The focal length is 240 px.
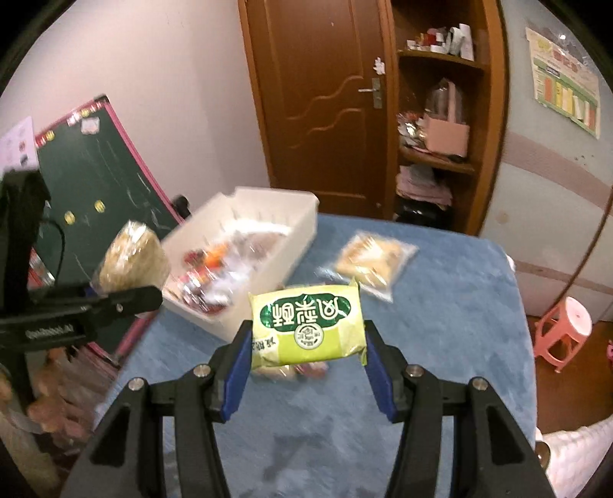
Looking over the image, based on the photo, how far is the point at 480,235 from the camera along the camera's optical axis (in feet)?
2.479

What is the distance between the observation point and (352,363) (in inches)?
11.30

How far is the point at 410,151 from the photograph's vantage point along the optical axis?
2.602 feet

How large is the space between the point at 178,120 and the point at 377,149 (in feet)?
3.681

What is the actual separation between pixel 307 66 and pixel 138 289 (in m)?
1.483

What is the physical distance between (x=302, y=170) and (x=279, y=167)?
17.9 centimetres

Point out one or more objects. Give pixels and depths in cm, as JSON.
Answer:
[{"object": "green packet", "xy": [307, 326], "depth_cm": 10.8}, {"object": "white bin", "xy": [279, 248], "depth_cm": 35.0}]

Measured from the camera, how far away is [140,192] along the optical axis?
567mm

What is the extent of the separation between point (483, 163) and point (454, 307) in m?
0.586

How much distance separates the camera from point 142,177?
572 millimetres

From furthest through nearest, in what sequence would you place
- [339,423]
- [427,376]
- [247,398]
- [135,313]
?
[247,398] > [339,423] > [135,313] > [427,376]

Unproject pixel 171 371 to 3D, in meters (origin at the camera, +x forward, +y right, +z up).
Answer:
(0.293, -0.210, -0.166)

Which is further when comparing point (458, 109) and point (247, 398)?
point (458, 109)

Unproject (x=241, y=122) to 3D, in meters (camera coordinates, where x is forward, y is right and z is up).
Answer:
(1.225, -0.404, 0.878)

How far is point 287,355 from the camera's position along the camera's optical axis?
0.103 meters

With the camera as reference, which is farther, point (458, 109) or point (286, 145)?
point (286, 145)

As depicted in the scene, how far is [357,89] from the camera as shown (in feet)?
3.427

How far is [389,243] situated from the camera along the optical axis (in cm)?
41.5
